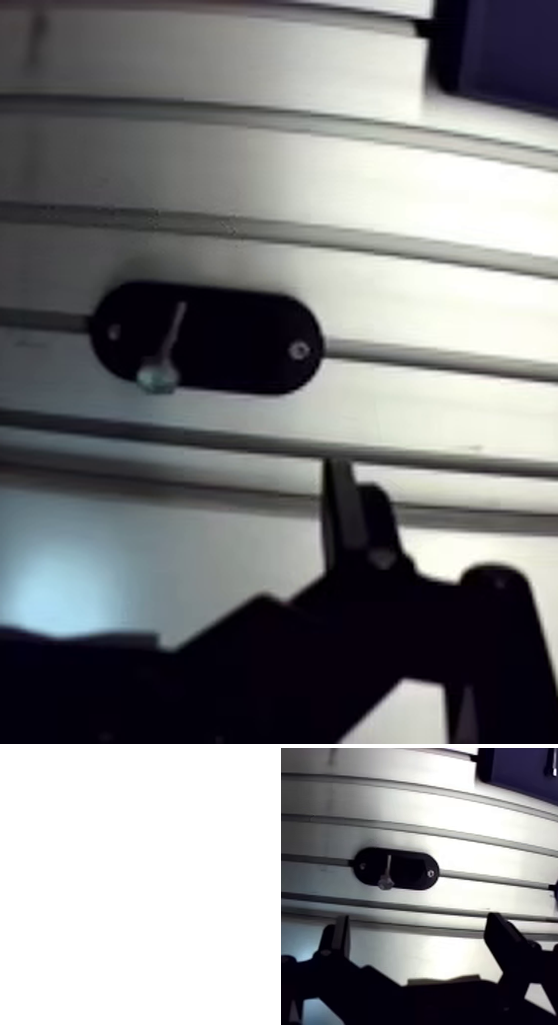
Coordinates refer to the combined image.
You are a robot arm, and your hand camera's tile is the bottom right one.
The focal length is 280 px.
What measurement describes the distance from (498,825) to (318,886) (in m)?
0.241

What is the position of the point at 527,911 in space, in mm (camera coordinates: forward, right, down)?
(396, 161, 35)

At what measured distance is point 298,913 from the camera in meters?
0.339

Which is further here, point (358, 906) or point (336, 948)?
point (358, 906)

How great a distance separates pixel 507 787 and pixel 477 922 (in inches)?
7.27

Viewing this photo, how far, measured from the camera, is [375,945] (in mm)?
357

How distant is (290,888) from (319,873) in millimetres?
43

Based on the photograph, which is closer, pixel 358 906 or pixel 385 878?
pixel 385 878

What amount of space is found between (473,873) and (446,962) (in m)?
0.126

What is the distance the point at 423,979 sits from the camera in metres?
0.385

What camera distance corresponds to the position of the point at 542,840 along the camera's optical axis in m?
0.368

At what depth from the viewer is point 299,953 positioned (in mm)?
341

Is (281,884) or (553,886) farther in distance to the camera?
(553,886)

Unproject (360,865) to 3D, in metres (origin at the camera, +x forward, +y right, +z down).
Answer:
(0.326, -0.068, -0.025)

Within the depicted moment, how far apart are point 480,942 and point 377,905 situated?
0.493 feet

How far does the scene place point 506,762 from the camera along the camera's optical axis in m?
0.322

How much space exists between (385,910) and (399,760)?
18.6 centimetres

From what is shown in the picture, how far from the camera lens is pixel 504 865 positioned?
0.368 m

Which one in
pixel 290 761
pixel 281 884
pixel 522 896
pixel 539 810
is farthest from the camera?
pixel 522 896

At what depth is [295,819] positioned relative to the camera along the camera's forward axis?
1.015 ft

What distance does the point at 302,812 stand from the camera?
30.3 centimetres

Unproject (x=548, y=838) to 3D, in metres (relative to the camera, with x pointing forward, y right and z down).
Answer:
(0.368, 0.185, -0.067)

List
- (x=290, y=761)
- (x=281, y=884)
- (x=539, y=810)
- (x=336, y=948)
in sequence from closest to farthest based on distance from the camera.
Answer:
(x=336, y=948), (x=290, y=761), (x=281, y=884), (x=539, y=810)
